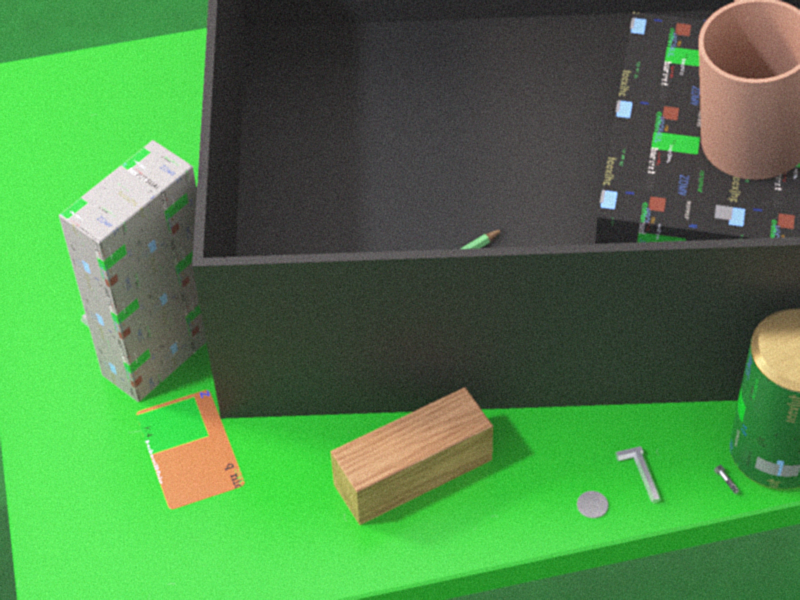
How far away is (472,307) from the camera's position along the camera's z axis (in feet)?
3.77

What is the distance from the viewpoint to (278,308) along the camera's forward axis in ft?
3.75

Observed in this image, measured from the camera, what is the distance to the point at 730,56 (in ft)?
4.25

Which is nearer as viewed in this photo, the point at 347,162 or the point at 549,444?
the point at 549,444

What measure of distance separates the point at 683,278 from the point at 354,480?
25.0cm

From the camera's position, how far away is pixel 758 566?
74.21 inches

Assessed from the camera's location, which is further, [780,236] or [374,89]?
[374,89]

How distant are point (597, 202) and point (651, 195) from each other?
68 mm

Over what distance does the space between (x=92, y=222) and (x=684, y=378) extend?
415 mm

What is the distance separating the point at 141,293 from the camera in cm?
118.1

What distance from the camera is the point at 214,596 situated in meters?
1.16

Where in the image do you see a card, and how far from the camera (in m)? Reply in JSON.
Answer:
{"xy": [190, 449], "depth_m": 1.226}

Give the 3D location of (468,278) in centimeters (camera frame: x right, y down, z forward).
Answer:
(4.4, -1.4, 112.5)

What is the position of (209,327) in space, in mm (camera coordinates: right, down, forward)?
(-125, 18, 1158)

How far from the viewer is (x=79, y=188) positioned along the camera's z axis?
4.524 ft

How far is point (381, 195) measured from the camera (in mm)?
1363

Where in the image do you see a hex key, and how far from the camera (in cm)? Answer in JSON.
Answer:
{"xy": [642, 470], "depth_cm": 120.0}

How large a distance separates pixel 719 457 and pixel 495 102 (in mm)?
367

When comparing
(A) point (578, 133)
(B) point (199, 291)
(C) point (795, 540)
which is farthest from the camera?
(C) point (795, 540)
